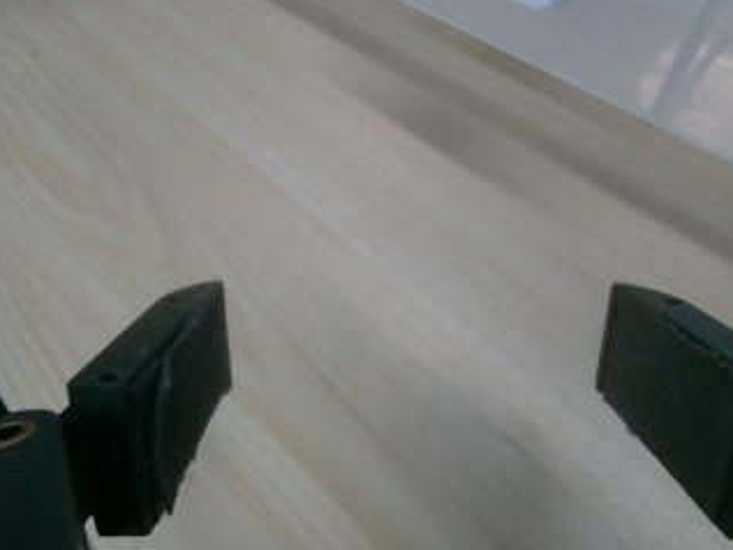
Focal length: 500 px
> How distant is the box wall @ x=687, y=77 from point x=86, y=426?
In the real scene, point x=86, y=426 and the box wall @ x=687, y=77 are separated by 218 mm, point to point.
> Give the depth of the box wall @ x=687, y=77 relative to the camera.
The image puts the box wall @ x=687, y=77 at a depth of 185 mm.
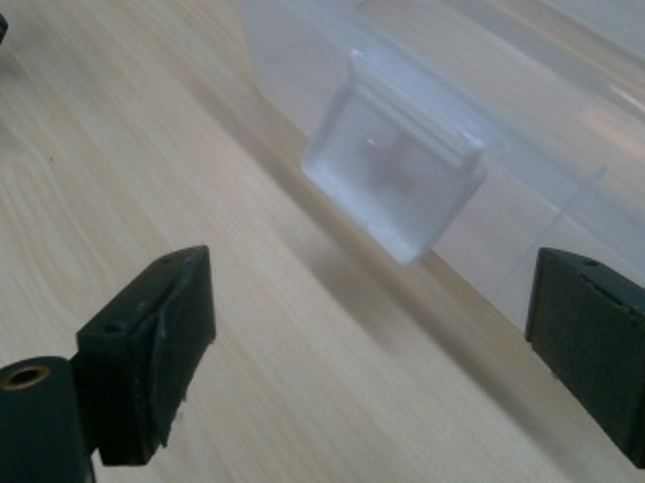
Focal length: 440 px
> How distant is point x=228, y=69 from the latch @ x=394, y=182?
In the real scene, the latch @ x=394, y=182 and point x=228, y=69 are separated by 179 mm, point to point.
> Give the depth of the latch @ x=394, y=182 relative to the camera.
The image puts the latch @ x=394, y=182 at a depth of 173 mm.
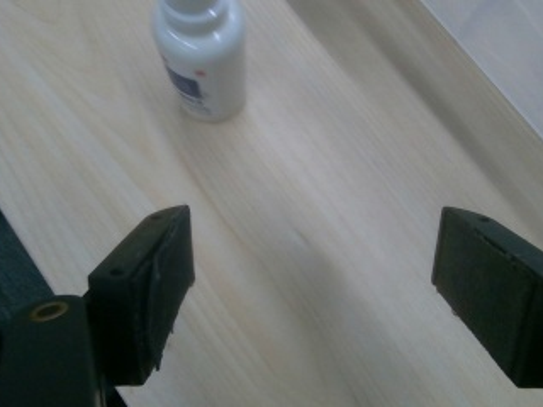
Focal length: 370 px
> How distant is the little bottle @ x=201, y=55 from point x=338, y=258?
In the real scene, point x=338, y=258 and the little bottle @ x=201, y=55 are separated by 96 mm, point to point.
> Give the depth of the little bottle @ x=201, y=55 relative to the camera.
The image puts the little bottle @ x=201, y=55 at a depth of 116 mm.
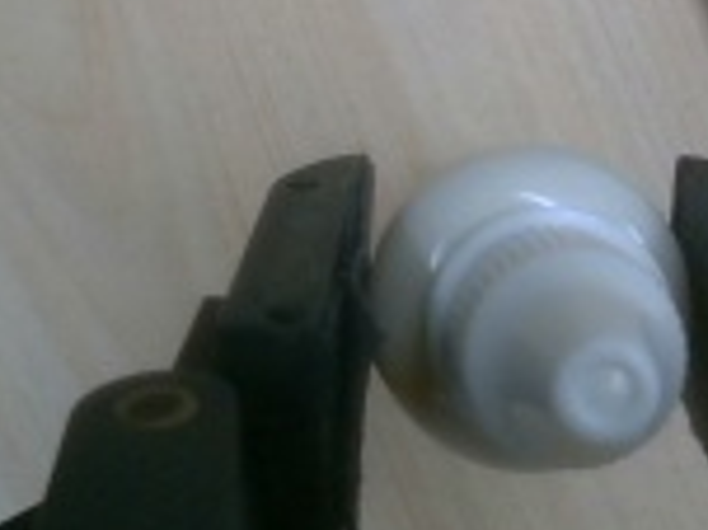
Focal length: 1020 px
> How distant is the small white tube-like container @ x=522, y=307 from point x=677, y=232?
In the real scene, point x=677, y=232 and the small white tube-like container @ x=522, y=307 are separated by 30 mm, point to point.
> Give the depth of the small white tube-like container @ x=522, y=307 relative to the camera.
The image puts the small white tube-like container @ x=522, y=307 at a depth of 81 mm.
